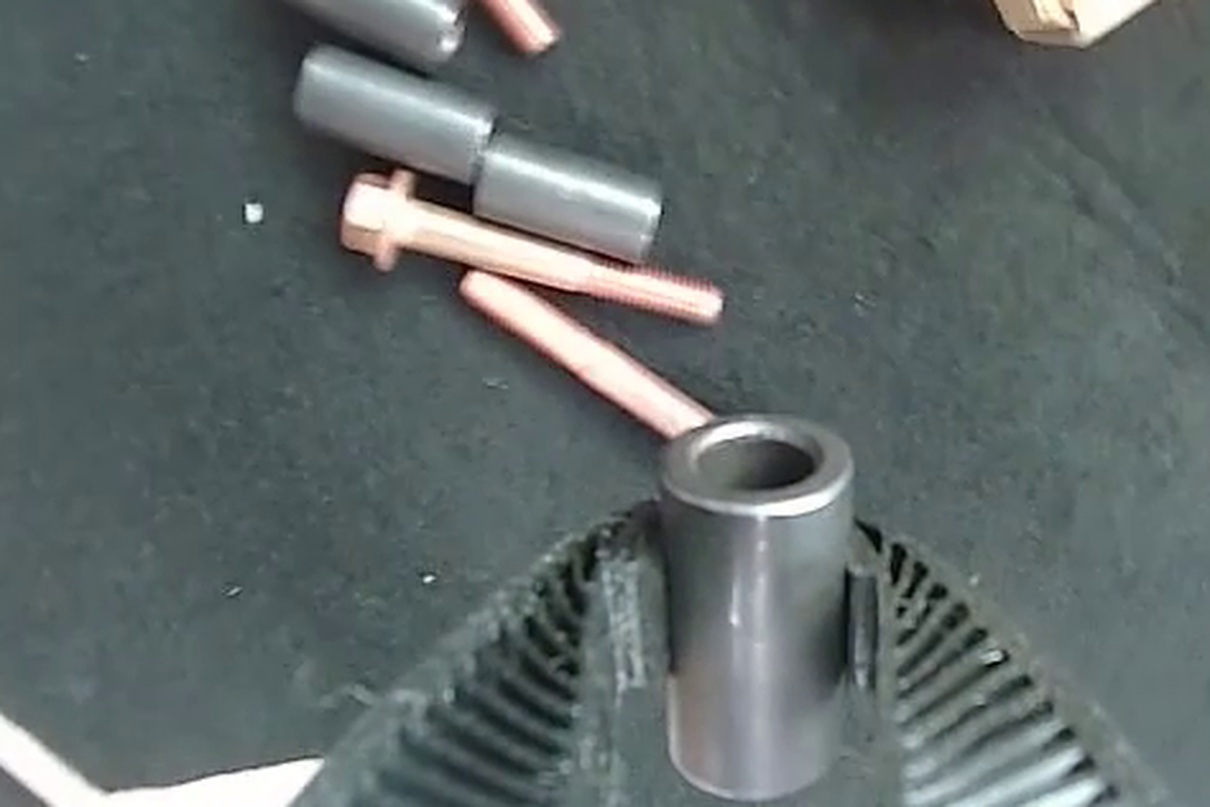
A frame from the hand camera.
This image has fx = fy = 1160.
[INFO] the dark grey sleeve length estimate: 42 millimetres
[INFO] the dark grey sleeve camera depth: 119 millimetres
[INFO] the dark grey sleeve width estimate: 18 millimetres
